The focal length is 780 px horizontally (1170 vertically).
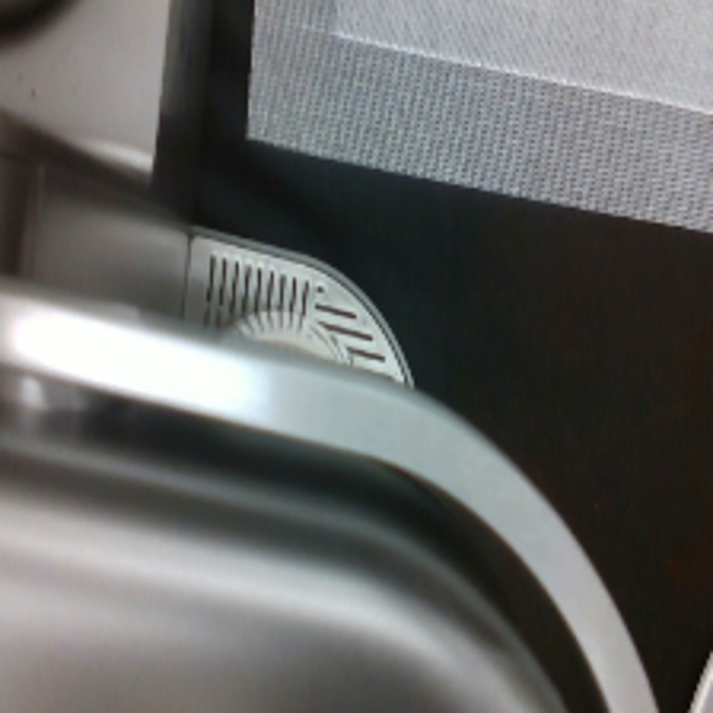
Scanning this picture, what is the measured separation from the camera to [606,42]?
41.5 cm

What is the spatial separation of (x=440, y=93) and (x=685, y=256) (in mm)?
145

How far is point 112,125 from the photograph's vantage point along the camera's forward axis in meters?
0.260

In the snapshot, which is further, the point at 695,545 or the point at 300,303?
the point at 695,545

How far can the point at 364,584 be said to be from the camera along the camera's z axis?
0.110 meters

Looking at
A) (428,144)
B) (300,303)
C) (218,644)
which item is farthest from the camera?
(428,144)

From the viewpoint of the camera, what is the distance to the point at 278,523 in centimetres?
11.2

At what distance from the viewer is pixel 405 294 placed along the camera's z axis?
1.342 feet

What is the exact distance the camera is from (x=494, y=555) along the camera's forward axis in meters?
0.124

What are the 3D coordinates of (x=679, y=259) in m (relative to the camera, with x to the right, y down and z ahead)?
(0.167, -0.035, 0.423)

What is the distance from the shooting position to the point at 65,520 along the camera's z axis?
106 millimetres

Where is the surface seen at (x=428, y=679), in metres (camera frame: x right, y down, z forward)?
(0.008, 0.030, 0.108)

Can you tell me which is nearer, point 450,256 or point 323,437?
point 323,437

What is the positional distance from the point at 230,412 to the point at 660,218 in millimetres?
356

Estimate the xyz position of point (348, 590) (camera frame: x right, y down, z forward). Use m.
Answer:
(-0.003, 0.022, 0.109)

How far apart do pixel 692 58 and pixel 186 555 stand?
1.279ft

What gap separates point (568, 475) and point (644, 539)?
1.92 inches

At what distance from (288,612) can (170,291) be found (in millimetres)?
247

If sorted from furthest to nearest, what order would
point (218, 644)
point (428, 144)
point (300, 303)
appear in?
point (428, 144) → point (300, 303) → point (218, 644)

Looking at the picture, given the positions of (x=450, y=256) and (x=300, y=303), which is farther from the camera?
(x=450, y=256)

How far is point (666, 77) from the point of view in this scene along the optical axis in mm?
419

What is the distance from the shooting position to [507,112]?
0.412 meters

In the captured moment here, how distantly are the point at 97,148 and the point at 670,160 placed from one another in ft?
0.980
